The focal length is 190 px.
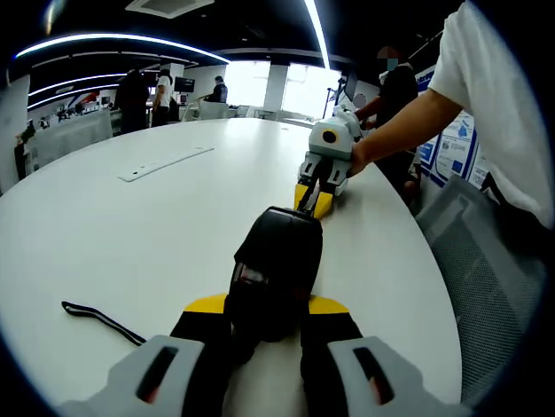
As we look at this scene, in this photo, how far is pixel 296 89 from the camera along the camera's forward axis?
16.510ft

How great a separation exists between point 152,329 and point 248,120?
1.601m

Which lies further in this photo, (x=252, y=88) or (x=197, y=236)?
(x=252, y=88)

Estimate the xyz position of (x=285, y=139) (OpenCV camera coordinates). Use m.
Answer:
(0.041, -0.328, 0.849)

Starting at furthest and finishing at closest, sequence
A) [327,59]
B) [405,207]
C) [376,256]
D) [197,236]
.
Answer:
1. [327,59]
2. [405,207]
3. [376,256]
4. [197,236]

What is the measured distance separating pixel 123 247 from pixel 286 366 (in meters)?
0.195

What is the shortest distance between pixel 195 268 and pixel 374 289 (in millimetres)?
188

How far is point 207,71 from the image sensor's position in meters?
5.169

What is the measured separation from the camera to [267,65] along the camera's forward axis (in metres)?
4.912

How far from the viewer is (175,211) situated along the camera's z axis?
0.740ft

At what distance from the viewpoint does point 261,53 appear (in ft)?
14.595

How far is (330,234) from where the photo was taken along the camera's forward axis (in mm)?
246

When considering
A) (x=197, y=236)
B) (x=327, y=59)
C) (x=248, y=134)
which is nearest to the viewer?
(x=197, y=236)

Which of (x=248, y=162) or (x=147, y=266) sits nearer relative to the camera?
(x=147, y=266)

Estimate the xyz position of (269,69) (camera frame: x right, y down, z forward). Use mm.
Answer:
(-253, -4634, 4968)

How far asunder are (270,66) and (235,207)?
6.547 m

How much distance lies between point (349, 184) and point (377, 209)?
4.97 inches

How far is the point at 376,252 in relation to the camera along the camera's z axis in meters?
0.229

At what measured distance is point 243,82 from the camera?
5358 mm

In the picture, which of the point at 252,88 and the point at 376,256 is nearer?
the point at 376,256

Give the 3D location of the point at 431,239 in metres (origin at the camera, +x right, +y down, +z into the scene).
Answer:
(0.348, 0.069, 0.310)

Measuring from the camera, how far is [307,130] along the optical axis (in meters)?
1.426

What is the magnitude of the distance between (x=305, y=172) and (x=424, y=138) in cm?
28.0
